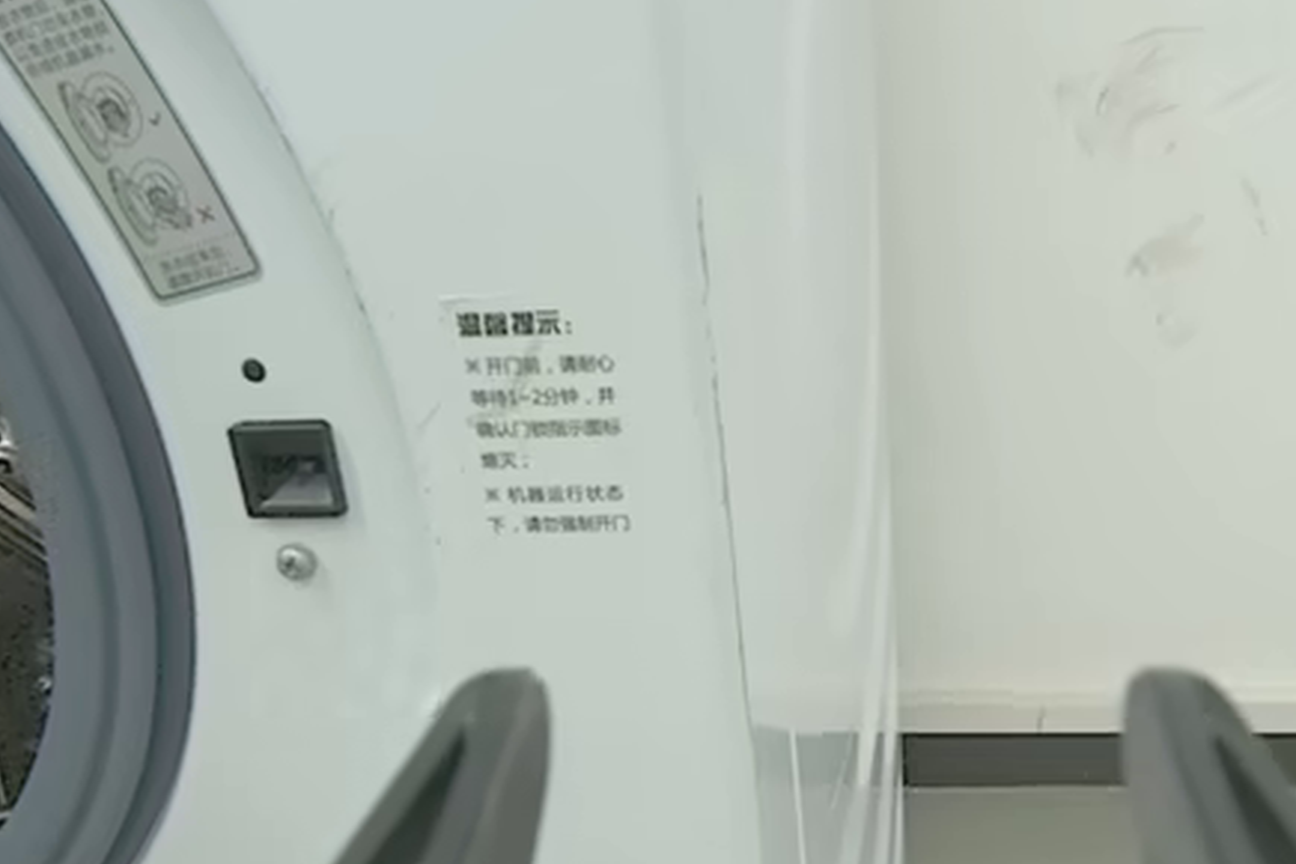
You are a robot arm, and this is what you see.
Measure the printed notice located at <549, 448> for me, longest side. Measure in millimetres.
46

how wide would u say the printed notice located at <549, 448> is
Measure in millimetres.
31

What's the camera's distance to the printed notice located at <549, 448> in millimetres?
289

